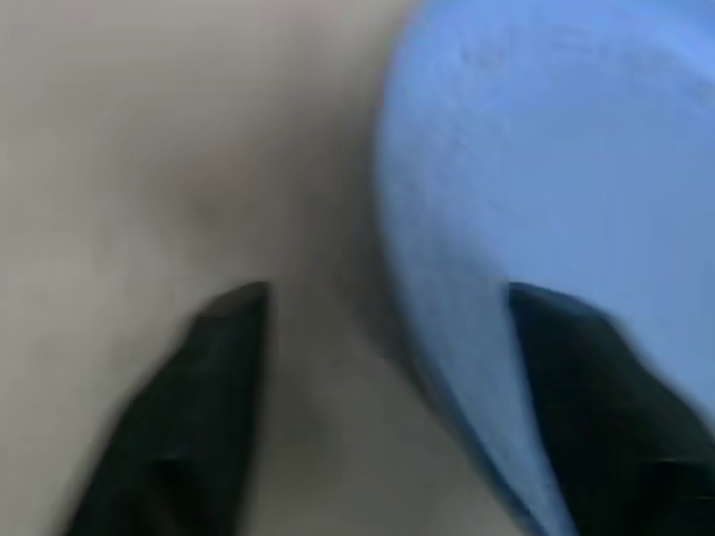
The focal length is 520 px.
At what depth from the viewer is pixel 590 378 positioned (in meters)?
0.07

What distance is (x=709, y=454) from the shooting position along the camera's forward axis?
0.06m

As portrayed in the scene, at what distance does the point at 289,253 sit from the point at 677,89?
0.480 ft

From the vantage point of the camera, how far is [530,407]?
9.0cm

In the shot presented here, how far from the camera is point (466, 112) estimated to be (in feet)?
0.45

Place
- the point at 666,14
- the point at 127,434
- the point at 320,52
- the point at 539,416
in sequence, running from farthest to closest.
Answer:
the point at 666,14, the point at 320,52, the point at 539,416, the point at 127,434

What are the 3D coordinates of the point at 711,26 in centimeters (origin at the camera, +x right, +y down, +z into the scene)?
(11.7, -8.0, 17.2)

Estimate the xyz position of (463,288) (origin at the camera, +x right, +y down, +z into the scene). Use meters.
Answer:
(0.024, 0.005, 0.118)

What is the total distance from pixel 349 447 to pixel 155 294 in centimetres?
4.5

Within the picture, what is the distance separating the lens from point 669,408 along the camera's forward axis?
0.07 m

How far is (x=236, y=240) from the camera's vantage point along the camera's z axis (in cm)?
10.4

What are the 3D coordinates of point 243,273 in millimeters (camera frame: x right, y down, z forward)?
(-22, 1, 101)

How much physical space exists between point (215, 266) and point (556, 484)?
2.76 inches

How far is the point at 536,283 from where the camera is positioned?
130mm

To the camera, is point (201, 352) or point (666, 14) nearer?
point (201, 352)

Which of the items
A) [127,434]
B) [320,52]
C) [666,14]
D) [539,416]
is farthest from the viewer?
[666,14]

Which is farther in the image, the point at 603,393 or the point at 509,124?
the point at 509,124

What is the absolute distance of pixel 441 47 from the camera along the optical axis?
0.13 metres

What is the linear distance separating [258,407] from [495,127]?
98mm

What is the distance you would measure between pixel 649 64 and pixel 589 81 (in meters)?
0.03

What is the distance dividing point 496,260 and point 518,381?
3.1cm

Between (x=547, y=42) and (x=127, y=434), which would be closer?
(x=127, y=434)

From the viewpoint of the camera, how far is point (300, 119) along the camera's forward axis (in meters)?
0.12
